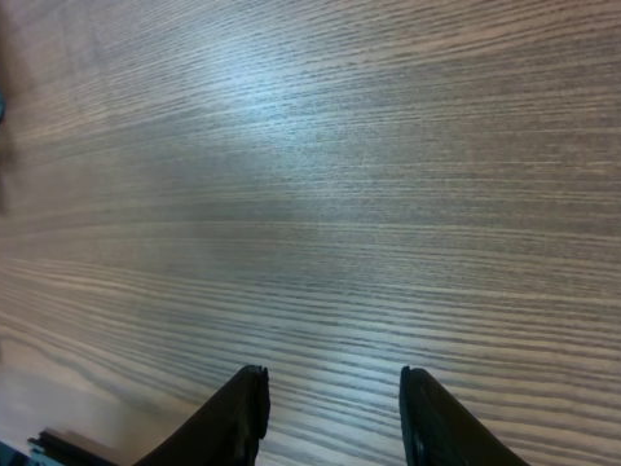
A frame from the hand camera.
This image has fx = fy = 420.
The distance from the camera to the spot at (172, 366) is 37 centimeters.
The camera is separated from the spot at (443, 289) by 23 centimeters.
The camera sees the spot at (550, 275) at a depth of 20 centimeters.
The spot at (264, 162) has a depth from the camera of 27 centimeters.
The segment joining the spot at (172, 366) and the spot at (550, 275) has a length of 31 centimeters.
